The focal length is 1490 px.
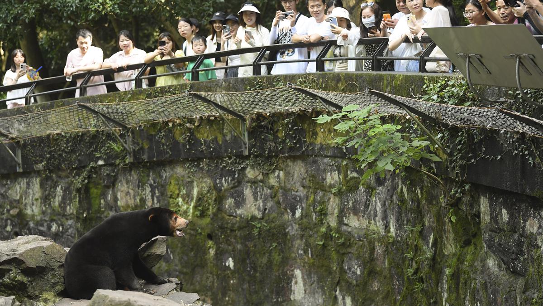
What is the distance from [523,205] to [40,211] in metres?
15.0

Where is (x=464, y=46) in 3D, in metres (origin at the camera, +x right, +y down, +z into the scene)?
(1.48, -0.82, 11.48)

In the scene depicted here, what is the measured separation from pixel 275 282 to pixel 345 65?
3.21 m

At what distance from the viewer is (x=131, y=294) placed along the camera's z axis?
12.3 meters

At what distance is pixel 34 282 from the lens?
50.6 ft

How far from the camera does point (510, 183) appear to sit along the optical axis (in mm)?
12477

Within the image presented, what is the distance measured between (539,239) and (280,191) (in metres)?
8.39

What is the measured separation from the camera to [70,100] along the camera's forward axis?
976 inches

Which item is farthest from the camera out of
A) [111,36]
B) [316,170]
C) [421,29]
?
[111,36]

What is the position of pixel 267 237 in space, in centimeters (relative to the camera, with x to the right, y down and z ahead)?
(-6, 116, 2052)

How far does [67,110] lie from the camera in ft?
72.6

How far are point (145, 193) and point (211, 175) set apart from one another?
1.72 metres

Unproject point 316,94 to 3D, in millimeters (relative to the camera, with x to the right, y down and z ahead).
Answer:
(464, -602, 15547)

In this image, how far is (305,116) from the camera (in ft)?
62.7

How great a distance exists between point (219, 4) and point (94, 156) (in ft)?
31.5

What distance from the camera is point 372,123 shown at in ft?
47.3

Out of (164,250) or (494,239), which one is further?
(164,250)

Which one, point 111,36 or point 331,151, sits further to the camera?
point 111,36

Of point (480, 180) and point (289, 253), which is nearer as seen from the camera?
point (480, 180)

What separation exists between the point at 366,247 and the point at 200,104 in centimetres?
326

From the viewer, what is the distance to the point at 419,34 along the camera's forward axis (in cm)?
1597

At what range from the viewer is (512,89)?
1262 centimetres

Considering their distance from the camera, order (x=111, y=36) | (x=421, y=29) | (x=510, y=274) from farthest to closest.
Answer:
1. (x=111, y=36)
2. (x=421, y=29)
3. (x=510, y=274)
